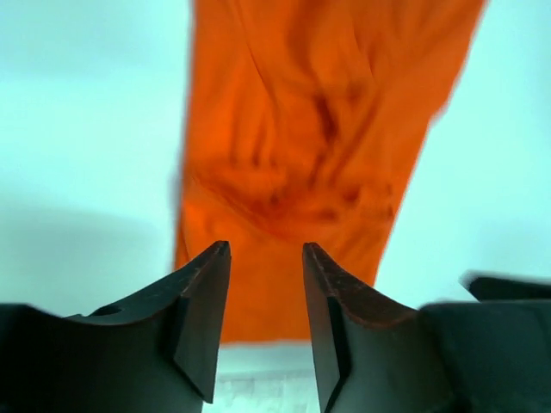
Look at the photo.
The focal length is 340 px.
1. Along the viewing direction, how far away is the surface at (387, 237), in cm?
The picture puts the surface at (387, 237) at a depth of 35.3 centimetres.
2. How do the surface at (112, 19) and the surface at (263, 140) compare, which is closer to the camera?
Of the surface at (263, 140) and the surface at (112, 19), the one nearer the lens is the surface at (112, 19).
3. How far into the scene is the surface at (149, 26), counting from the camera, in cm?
Looking through the camera, the surface at (149, 26) is about 22.6 centimetres away.
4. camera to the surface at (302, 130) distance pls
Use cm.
The surface at (302, 130) is at a depth of 27.6 centimetres.
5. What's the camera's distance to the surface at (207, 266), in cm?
The range from the camera to the surface at (207, 266) is 11.0 centimetres.
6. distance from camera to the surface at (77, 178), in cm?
Looking through the camera, the surface at (77, 178) is about 24.2 centimetres away.
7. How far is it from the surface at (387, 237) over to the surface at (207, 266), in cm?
Taking depth into account, the surface at (387, 237) and the surface at (207, 266) are 28.0 centimetres apart.
